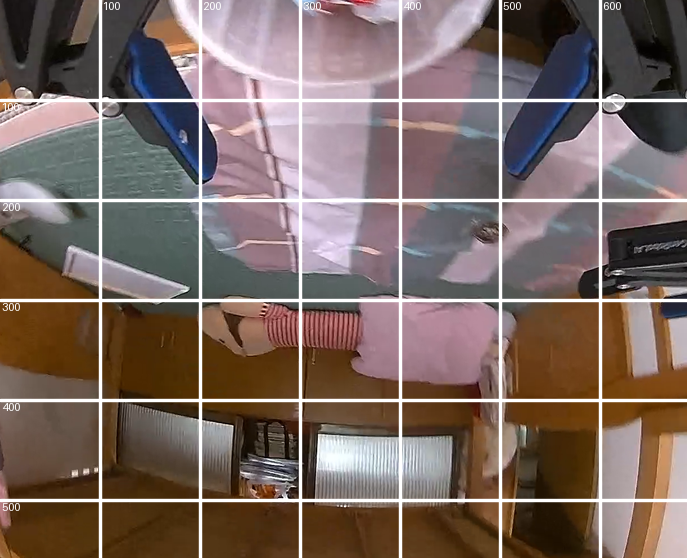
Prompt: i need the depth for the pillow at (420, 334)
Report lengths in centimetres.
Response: 119.9 centimeters.

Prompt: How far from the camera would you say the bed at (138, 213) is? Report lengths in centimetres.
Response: 70.8 centimeters.

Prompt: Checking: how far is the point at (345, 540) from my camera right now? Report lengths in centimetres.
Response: 110.6 centimeters.

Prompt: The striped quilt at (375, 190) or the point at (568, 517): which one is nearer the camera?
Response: The striped quilt at (375, 190).

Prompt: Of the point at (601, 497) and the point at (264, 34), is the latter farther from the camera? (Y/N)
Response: N.

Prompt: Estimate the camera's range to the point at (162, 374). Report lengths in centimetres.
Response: 162.4 centimeters.

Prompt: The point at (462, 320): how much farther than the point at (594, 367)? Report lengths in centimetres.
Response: 38.3 centimeters.

